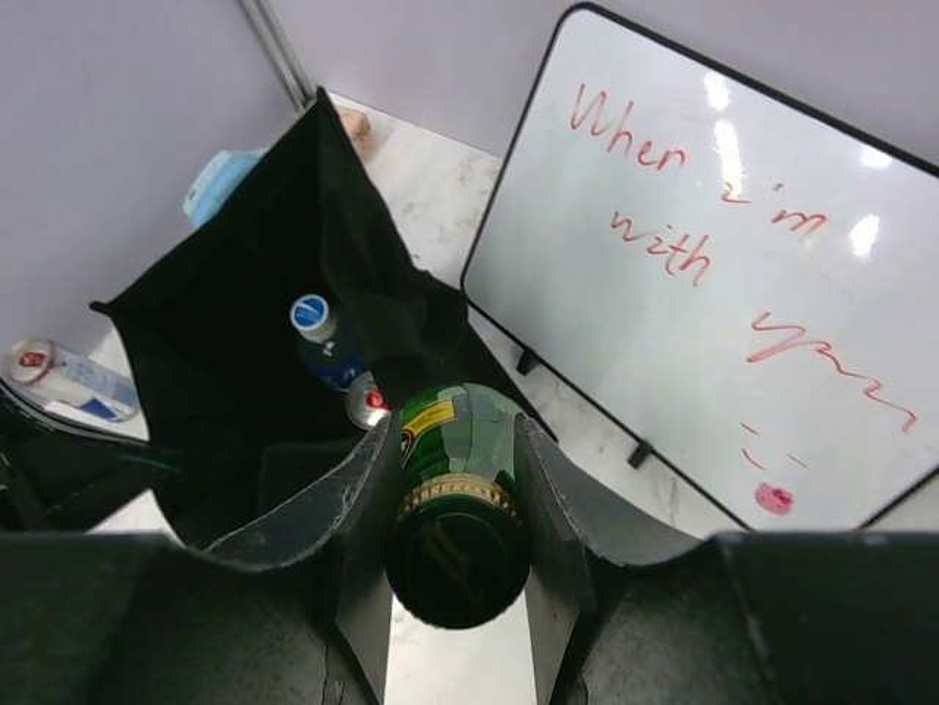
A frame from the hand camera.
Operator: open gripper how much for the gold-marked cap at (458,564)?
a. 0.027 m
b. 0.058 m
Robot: a.
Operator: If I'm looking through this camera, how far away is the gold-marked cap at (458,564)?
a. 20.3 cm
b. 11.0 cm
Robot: b.
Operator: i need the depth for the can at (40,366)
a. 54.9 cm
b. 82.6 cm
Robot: a.
